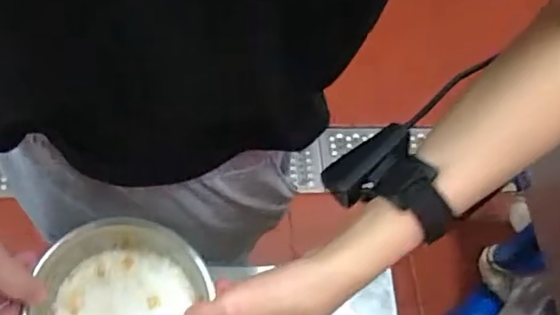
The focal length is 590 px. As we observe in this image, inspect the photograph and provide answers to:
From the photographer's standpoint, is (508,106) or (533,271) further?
(533,271)

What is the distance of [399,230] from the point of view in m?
0.39

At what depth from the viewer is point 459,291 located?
1.42 metres

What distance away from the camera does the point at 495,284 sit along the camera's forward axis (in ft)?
4.39

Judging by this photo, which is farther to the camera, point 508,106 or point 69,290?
point 69,290

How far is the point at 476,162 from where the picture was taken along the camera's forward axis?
392 millimetres

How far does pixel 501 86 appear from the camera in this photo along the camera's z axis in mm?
395

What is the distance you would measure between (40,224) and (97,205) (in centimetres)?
12.8

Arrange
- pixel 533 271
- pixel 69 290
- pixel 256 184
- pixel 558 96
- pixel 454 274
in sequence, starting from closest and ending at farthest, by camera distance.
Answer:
pixel 558 96
pixel 69 290
pixel 256 184
pixel 533 271
pixel 454 274

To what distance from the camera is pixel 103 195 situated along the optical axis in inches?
26.65

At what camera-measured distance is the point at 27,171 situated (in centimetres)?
63.4

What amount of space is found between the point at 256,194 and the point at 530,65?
1.286 feet

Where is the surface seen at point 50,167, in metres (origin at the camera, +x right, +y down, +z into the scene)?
(-0.253, 0.010, 0.619)

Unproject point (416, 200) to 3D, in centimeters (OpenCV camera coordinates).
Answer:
(8.6, 2.8, 39.1)

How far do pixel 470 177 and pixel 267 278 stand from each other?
146mm

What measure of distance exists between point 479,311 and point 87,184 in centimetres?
102.0

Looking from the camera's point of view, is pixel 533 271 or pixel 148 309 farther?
pixel 533 271

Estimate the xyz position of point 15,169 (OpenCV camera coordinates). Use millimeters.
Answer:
(-308, 13, 650)

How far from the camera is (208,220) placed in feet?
2.36

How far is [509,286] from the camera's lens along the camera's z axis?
131.4cm

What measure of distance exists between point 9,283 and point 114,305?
0.446 feet

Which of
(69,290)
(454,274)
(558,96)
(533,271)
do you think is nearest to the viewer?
(558,96)

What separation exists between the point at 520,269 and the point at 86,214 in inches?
35.92
